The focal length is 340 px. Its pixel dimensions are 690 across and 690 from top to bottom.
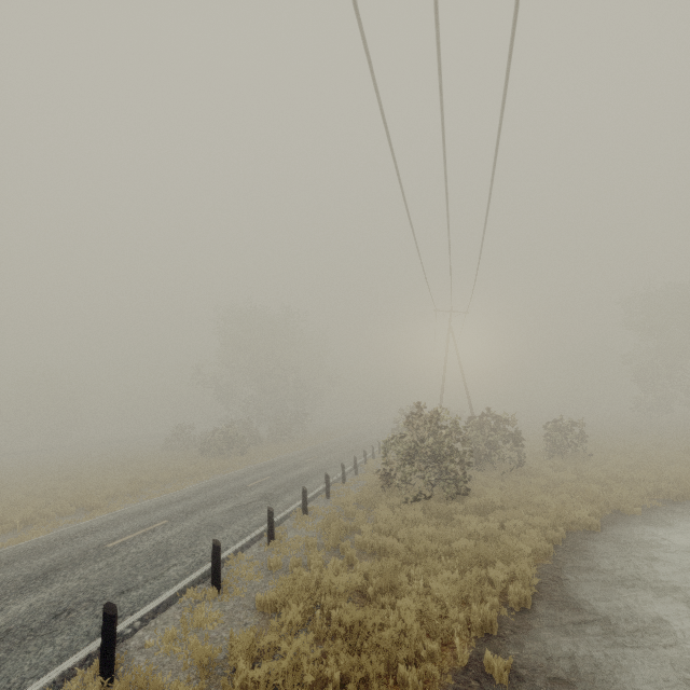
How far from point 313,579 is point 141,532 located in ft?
22.3

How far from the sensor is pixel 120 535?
1070 centimetres

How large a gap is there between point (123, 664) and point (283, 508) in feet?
25.5

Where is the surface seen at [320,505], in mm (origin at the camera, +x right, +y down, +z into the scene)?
(-975, 6435, 13867)

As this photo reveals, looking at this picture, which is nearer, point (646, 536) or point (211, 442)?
point (646, 536)

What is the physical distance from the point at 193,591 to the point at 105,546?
14.7 ft

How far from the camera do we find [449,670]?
525cm

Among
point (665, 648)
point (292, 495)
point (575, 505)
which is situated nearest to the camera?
point (665, 648)

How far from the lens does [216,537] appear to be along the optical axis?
1025 centimetres

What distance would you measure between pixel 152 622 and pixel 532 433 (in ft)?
112

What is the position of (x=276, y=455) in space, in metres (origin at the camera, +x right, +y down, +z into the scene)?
(-5.96, 9.61, 30.02)

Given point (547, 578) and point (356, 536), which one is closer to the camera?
point (547, 578)

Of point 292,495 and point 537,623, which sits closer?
point 537,623

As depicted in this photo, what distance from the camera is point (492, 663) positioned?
5.18 meters

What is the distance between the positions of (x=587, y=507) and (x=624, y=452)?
10489 mm

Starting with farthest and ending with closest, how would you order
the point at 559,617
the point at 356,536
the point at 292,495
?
the point at 292,495 > the point at 356,536 > the point at 559,617

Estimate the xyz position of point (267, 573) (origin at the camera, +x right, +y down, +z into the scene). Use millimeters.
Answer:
(-1852, 5479, 8289)

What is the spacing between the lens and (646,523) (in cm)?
1076

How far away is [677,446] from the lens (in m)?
22.1

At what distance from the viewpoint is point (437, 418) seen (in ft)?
45.0

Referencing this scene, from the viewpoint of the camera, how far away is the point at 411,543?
9.18 m

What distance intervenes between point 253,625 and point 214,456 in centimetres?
2560
